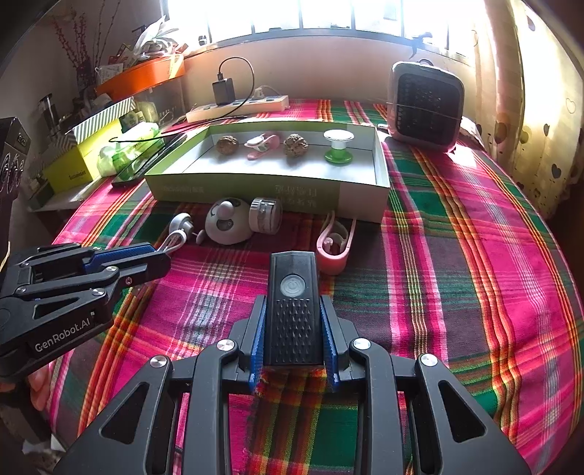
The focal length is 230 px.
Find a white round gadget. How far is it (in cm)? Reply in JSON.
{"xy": [264, 210], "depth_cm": 15.8}
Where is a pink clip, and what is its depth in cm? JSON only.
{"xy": [331, 264], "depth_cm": 13.7}
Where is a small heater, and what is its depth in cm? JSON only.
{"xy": [426, 96], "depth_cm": 21.5}
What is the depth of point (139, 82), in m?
0.357
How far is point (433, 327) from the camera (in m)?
0.112
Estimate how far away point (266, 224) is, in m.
0.159
